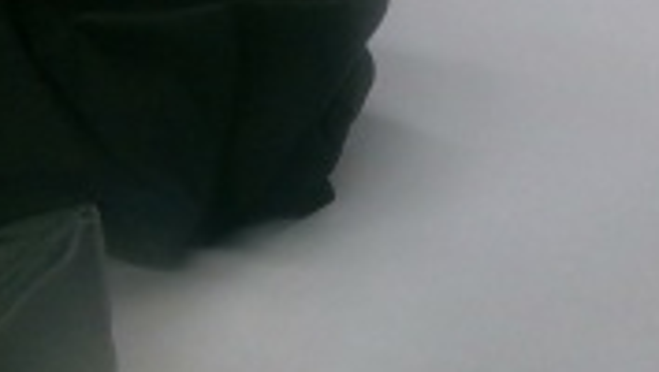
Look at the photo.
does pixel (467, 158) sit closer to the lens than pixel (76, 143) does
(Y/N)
N.
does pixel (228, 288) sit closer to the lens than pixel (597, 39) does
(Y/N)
Y.
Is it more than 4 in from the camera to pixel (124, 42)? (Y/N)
Y.
